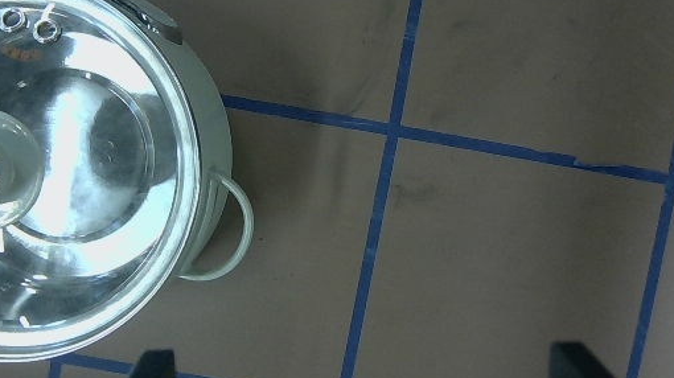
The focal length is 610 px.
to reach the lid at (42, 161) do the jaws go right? Nope
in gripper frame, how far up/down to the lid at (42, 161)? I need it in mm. 24 up
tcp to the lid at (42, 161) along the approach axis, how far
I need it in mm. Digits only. 195
